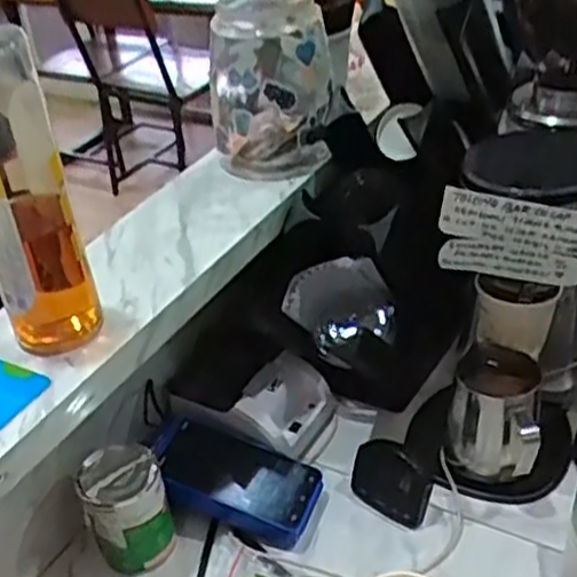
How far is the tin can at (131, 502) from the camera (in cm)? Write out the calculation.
Endpoints: (107, 446), (146, 571)
True size ≈ 12.2 cm
Apparent size = √((146 - 107)² + (571 - 446)²) = 131 px
Focal length ≈ 820 px
Depth = focal length × true size / apparent size = 820 × 12.2 / 131 = 76.4 cm
